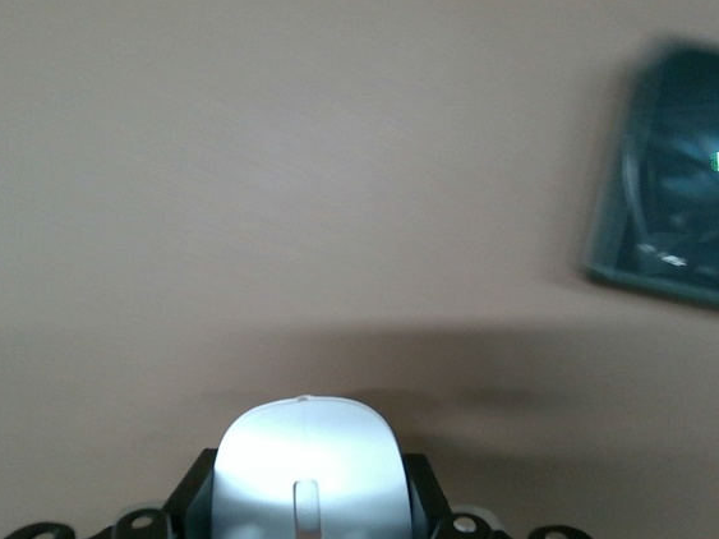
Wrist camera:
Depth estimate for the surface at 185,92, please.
About 20 cm

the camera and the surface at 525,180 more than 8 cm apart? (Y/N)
Y

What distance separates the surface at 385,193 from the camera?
About 19 cm

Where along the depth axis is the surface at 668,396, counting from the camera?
About 19 cm

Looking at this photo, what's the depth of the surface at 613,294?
About 19 cm

